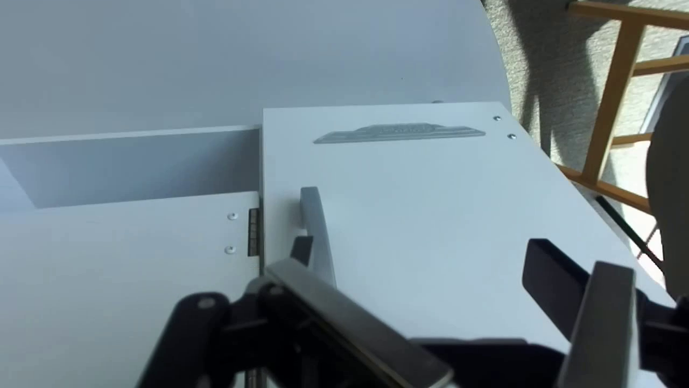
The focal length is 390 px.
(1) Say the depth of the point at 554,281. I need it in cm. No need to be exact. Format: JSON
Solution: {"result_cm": 14}
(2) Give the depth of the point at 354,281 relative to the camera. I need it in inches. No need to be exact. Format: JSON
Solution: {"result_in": 10}
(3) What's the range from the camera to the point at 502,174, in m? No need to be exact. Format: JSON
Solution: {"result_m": 0.33}
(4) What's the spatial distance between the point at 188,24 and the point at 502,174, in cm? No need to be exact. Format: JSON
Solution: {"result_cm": 33}
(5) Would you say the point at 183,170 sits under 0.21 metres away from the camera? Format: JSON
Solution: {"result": false}
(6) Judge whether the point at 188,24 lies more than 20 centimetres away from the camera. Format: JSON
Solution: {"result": true}
